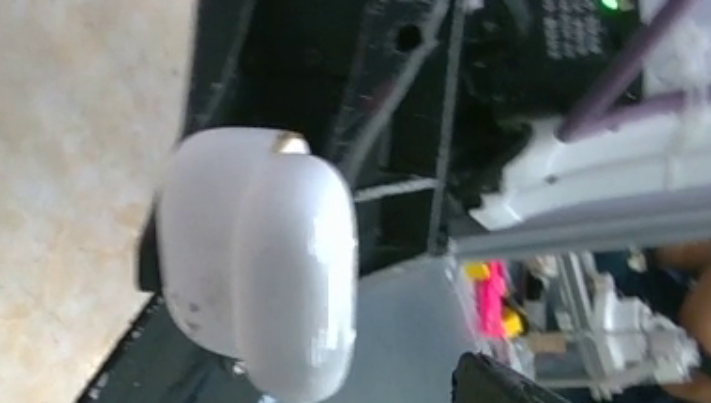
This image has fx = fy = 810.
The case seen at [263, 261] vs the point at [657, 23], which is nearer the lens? case seen at [263, 261]
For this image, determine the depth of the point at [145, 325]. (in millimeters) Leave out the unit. 440
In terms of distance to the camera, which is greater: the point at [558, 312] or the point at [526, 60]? point at [558, 312]
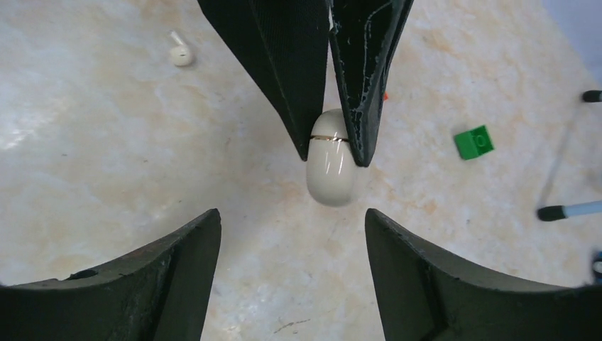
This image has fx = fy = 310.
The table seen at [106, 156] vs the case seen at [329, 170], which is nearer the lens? case
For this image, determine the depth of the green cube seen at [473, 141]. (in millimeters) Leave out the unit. 342
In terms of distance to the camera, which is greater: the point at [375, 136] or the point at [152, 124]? point at [152, 124]
